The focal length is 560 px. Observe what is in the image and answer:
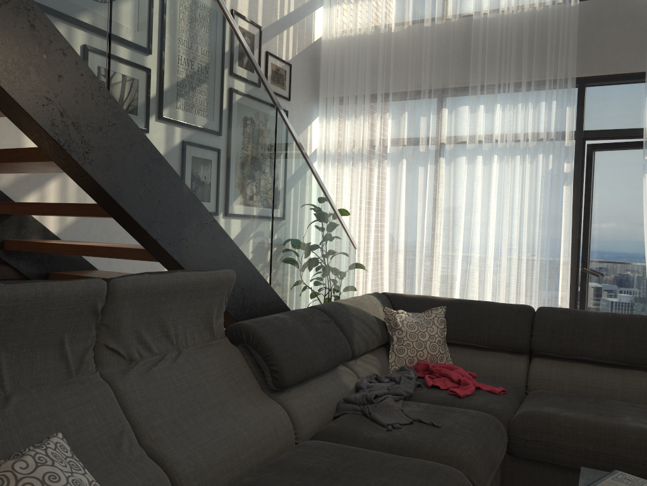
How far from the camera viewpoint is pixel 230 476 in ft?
5.69

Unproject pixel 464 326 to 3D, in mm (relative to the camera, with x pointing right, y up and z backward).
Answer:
(808, -477, -3220)

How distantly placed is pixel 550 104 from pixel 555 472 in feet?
10.4

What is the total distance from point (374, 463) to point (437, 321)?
149 centimetres

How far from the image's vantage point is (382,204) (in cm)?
529

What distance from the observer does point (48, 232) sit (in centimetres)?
297

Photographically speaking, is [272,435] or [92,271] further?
[92,271]

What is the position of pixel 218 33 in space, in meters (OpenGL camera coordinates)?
(-0.44, 0.88, -2.36)

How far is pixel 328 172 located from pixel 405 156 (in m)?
0.76

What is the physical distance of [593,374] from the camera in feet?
9.41

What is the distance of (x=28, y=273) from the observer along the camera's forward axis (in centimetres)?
288

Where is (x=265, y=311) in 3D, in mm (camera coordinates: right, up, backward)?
(-279, -328, -2704)

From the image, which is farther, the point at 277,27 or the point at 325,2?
the point at 325,2

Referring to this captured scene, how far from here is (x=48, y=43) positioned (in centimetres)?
161

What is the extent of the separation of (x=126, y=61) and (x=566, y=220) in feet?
12.0

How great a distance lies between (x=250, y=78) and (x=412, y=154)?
280 cm

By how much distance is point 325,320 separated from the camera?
2.68 metres

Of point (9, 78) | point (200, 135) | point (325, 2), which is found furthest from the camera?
point (325, 2)

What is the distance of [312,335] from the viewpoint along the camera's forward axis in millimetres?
2489

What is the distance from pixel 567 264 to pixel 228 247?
3.12 m

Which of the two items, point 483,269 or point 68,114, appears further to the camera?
point 483,269

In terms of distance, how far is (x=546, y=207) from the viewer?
4.58 metres

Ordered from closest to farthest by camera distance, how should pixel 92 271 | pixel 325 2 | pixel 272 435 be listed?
1. pixel 272 435
2. pixel 92 271
3. pixel 325 2
